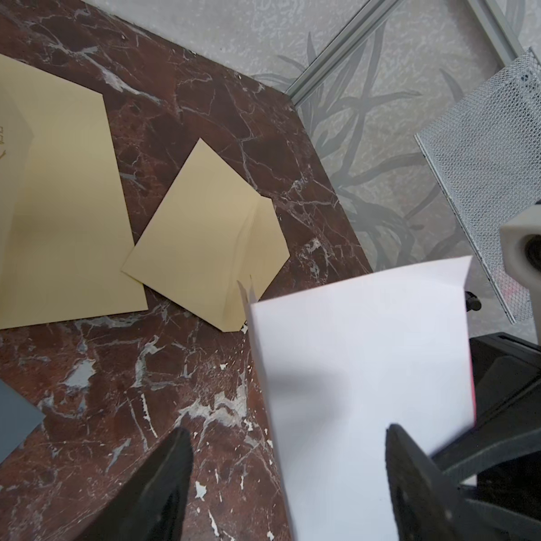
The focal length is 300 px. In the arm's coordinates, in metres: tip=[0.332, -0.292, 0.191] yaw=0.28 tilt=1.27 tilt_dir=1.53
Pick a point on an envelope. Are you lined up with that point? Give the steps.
Envelope: at (43, 231)
Spot straight below the gripper: (89, 481)
Offset right in the picture ~ -0.087 m
Offset up in the picture ~ 0.142 m
Picture right, in the arm's axes = (cos(yaw), sin(yaw)) = (cos(0.28), sin(0.28)) = (0.961, 0.276)
Picture up, in the arm's axes = (-sin(yaw), cos(yaw)) = (-0.276, 0.961)
Move = offset right * picture right + offset up * picture up = -0.087 * (0.961, 0.276) + 0.142 * (-0.276, 0.961) = (-0.123, 0.112) m
Target = tip + move = (0.332, -0.292) + (-0.123, 0.112) = (0.209, -0.180) m
Distance to move = sqrt((-0.123)**2 + 0.112**2) = 0.166 m
Lined up (within 0.02 m)? 0.166 >= 0.02, so no
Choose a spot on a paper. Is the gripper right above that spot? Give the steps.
Paper: at (211, 243)
Spot straight below the gripper: (89, 481)
Offset right in the picture ~ 0.047 m
Offset up in the picture ~ 0.217 m
Picture right, in the arm's axes = (cos(yaw), sin(yaw)) = (cos(0.28), sin(0.28)) = (0.961, 0.276)
Picture up, in the arm's axes = (-sin(yaw), cos(yaw)) = (-0.276, 0.961)
Move = offset right * picture right + offset up * picture up = 0.047 * (0.961, 0.276) + 0.217 * (-0.276, 0.961) = (-0.015, 0.222) m
Target = tip + move = (0.332, -0.292) + (-0.015, 0.222) = (0.317, -0.070) m
Distance to move = sqrt((-0.015)**2 + 0.222**2) = 0.223 m
Lined up (within 0.02 m)? 0.223 >= 0.02, so no
